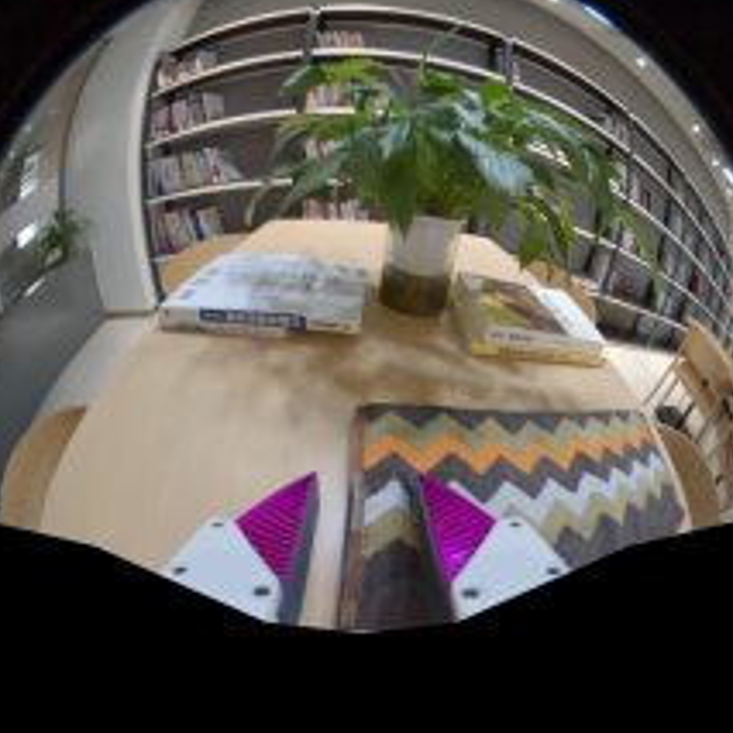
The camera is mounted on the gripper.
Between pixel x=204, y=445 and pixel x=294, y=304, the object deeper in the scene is pixel x=294, y=304.
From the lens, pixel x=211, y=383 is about 10 inches away.
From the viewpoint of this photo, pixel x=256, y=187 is 63 inches away.
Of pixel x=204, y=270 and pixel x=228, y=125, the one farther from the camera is pixel x=228, y=125.
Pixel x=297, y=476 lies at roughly 8 inches from the camera.
